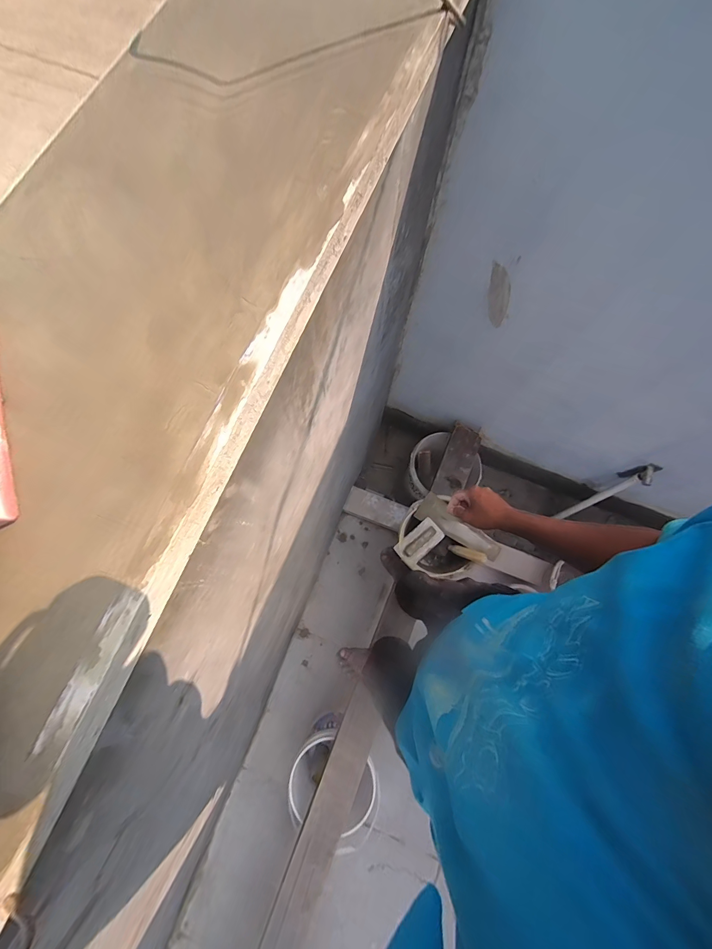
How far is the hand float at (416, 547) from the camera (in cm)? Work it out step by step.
Opposite edges: (434, 523), (402, 561)
True size: about 16.2 cm
Apparent size = sqrt((434 - 402)^2 + (561 - 523)^2) = 50 px
Focal length: about 360 px
Depth = focal length * true size / apparent size = 360 * 16.2 / 50 = 116.6 cm
